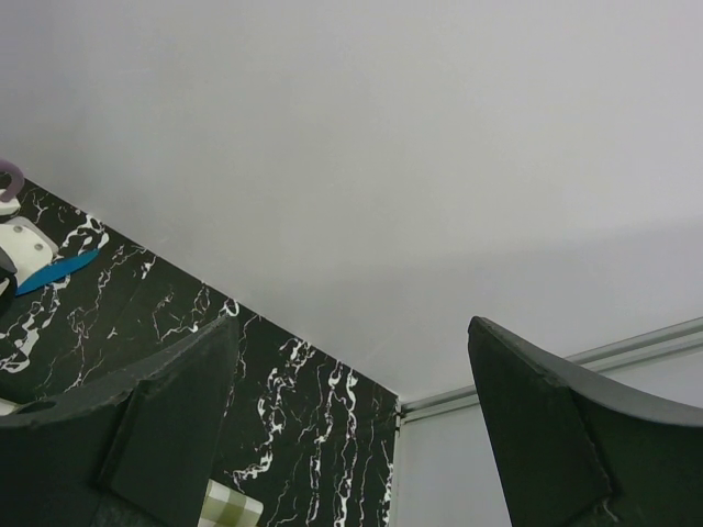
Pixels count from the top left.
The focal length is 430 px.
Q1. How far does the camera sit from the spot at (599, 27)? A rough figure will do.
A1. Close to 32 cm.

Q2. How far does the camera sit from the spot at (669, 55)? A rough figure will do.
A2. Close to 33 cm.

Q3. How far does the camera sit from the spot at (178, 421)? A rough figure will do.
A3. Close to 10 cm.

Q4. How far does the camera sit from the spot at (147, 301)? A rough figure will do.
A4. Close to 58 cm.

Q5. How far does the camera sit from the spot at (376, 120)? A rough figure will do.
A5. Close to 41 cm.

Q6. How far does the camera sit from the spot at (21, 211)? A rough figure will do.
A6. Close to 51 cm.

